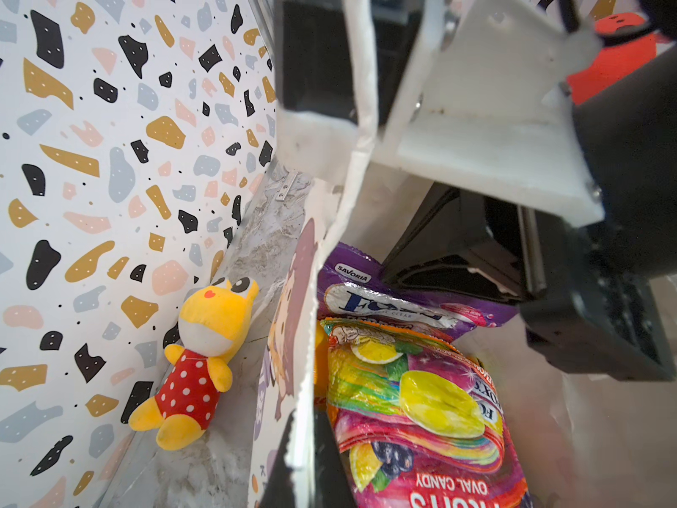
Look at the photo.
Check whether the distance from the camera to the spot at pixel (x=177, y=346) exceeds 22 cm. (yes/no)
Yes.

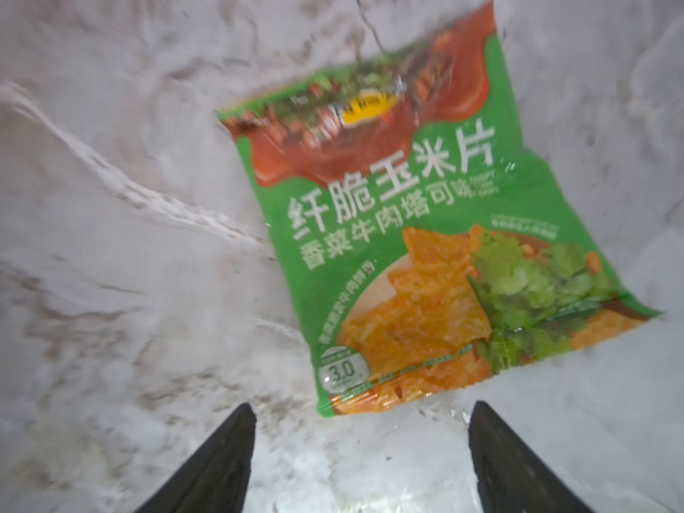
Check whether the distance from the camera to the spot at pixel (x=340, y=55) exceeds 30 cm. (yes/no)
No.

